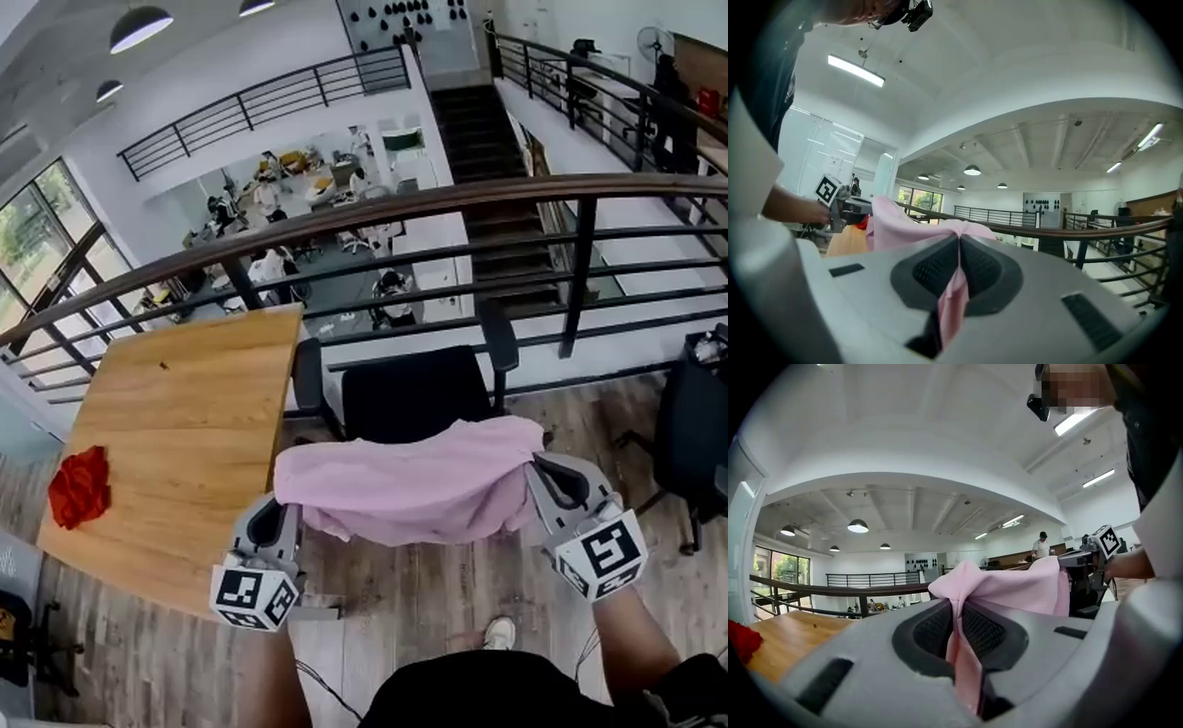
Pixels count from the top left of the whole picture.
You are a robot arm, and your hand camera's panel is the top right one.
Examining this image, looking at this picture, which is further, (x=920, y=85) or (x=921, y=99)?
(x=921, y=99)

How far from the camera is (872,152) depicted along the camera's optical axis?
236.5 centimetres

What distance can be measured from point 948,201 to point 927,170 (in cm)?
274.8

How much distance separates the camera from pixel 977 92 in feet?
5.057

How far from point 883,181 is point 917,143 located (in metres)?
1.384

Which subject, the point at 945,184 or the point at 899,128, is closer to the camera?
the point at 899,128

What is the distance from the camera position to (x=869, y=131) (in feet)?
7.052

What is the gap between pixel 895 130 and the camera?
268.8 cm

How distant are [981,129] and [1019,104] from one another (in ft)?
1.974

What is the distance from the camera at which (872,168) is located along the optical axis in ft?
7.970

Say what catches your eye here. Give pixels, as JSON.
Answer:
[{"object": "pink cloth", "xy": [907, 228]}]

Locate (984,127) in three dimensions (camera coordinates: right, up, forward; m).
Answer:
(0.346, 0.728, 1.368)

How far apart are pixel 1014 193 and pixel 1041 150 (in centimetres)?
301.3

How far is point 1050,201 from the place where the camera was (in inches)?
231.95

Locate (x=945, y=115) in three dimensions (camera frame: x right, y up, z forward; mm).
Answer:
(-263, 1311, 1936)

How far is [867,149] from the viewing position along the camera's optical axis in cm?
222.2

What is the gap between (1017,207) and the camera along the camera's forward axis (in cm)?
607.8

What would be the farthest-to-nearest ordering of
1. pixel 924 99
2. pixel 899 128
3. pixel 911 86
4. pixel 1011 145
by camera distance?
1. pixel 1011 145
2. pixel 899 128
3. pixel 924 99
4. pixel 911 86
